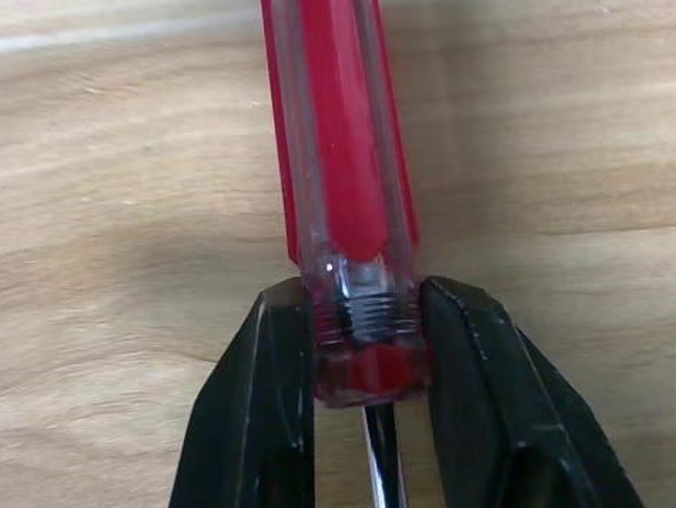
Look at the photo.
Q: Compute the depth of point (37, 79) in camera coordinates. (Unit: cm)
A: Maybe 12.6 cm.
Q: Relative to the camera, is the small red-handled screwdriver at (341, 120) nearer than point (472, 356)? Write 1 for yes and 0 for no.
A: 0
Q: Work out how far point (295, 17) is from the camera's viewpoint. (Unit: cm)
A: 10.0 cm.
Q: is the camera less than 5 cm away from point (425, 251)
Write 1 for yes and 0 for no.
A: 0
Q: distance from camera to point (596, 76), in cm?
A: Point (596, 76) sits about 11.9 cm away.
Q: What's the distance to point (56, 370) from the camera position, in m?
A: It's roughly 0.111 m from the lens.
